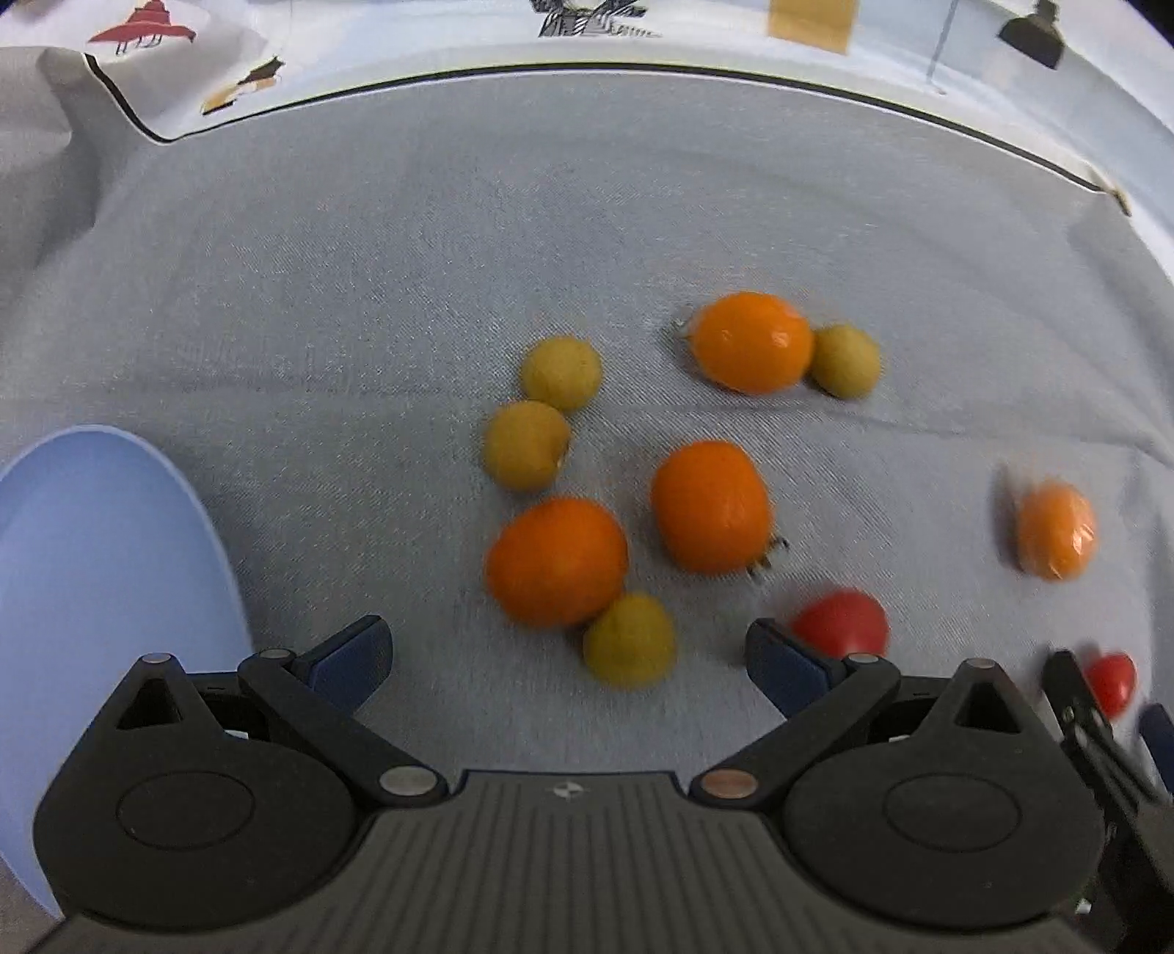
Question: If this photo were printed on thin paper, held up to a light and viewed from the back, on which side would the red tomato at (x=841, y=624) be: left or right?
Answer: left

Question: If the image were flipped vertically, which would be further left, the red tomato at (x=841, y=624) or the orange at (x=556, y=562)?
Answer: the orange

